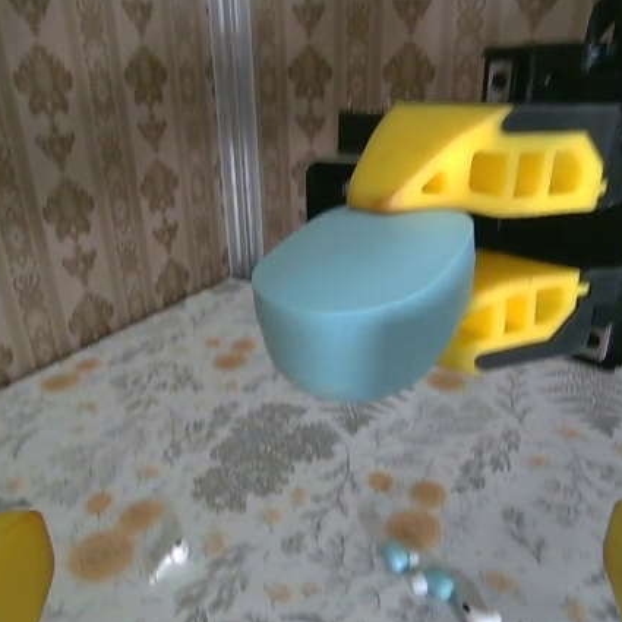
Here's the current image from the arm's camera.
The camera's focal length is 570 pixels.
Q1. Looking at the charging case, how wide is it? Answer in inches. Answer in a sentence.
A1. I'd estimate 1.7 inches.

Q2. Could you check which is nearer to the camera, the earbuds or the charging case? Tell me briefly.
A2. Looks like the charging case.

